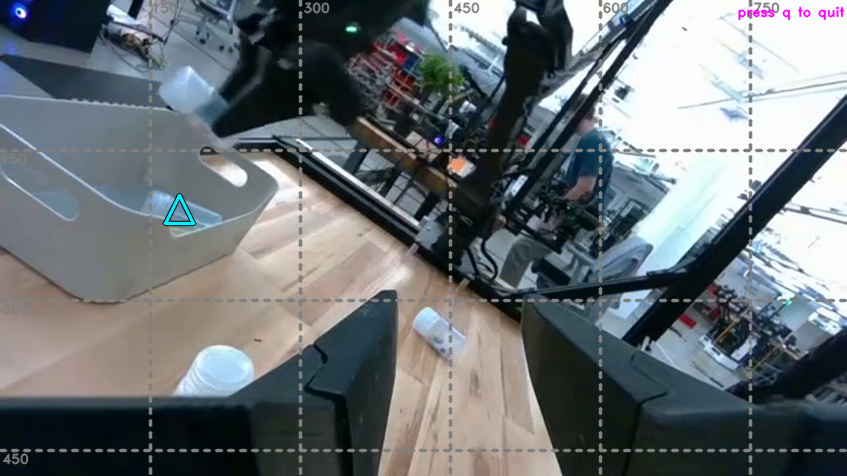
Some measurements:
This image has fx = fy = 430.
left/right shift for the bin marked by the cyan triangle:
Left: 0.243 metres.
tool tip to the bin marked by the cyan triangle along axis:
0.288 metres.
